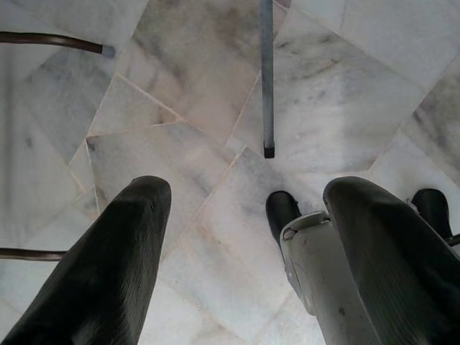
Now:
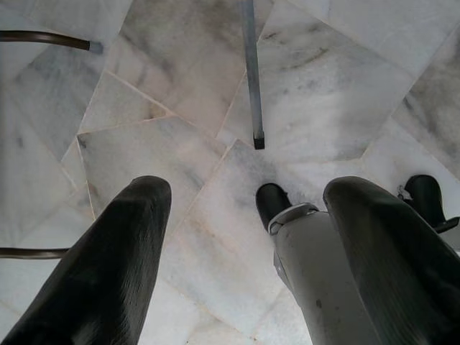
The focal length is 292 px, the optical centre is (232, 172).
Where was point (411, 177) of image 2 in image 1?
[419, 190]
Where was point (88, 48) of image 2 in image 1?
[100, 51]
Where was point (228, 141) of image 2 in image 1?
[238, 148]
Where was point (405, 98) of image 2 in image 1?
[415, 112]
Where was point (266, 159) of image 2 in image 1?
[274, 168]
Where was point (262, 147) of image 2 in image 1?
[272, 156]
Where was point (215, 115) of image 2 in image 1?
[225, 122]
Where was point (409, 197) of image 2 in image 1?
[416, 210]
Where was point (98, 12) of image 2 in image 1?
[112, 16]
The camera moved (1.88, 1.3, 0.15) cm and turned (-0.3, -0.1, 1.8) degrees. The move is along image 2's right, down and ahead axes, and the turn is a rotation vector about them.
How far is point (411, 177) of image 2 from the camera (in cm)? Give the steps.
Match in image 1: (419, 190)
Lens distortion: small
Corrected for the turn = (419, 190) rotated by (0.3, 0.1, -1.8) degrees = (420, 183)
Parallax in x = 420 − 411 = 9 px, too small to triangulate
Depth ≈ 61.2 cm
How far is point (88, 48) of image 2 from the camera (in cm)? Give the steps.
Match in image 1: (100, 51)
Lens distortion: small
Corrected for the turn = (100, 51) rotated by (0.3, 0.1, -1.8) degrees = (97, 54)
Parallax in x = 97 − 88 = 9 px, too small to triangulate
Depth ≈ 63.8 cm
